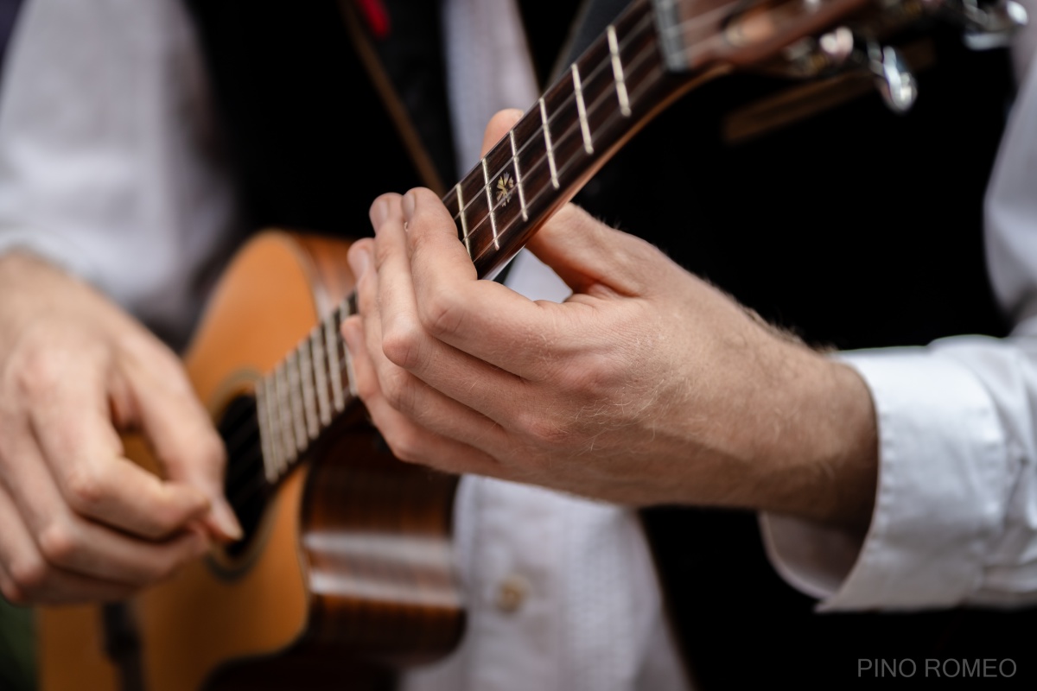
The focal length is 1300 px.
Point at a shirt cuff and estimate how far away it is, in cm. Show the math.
Position in the image: (908, 493)
Edges: (856, 609), (964, 367)
Size in the image = sqrt((964 - 856)^2 + (609 - 367)^2) = 265 px
Actual size ≈ 12.8 cm
Depth = focal length * actual size / size in the image = 1300 * 12.8 / 265 = 62.8 cm
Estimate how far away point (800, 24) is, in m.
0.421
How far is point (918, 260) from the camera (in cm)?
70.2
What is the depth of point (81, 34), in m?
0.927
